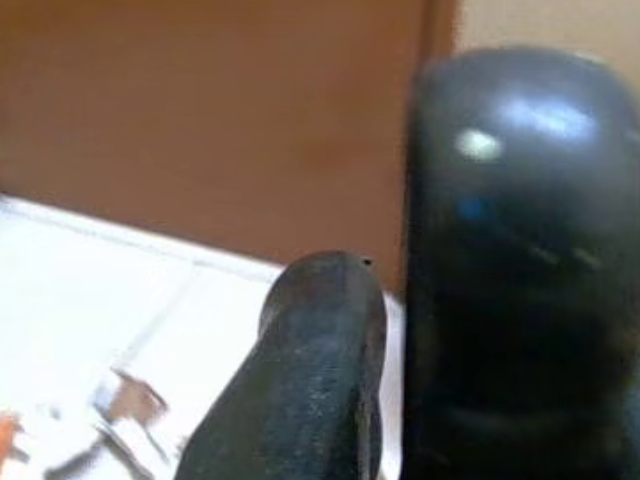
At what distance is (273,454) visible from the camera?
5.9cm

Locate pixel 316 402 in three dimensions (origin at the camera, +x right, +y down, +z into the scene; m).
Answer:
(0.000, 0.014, 0.063)

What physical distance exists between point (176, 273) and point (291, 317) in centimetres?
117.5

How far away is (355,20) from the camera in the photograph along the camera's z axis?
90.0cm

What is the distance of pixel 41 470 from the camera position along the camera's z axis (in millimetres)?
939

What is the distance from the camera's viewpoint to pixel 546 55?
0.062 meters

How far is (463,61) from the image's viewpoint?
6.3 centimetres

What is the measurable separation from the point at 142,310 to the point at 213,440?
1132 mm

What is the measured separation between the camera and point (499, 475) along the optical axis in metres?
0.061

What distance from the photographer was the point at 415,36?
88.0cm

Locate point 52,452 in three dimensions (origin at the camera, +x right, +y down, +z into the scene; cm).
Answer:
(-33.2, 26.6, 95.1)

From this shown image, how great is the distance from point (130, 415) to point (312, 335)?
3.205 ft

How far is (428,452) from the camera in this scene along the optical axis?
0.064 meters

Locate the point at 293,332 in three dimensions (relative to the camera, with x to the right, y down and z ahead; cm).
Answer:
(-0.2, 0.9, 7.3)

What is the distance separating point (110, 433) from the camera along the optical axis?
0.972 m
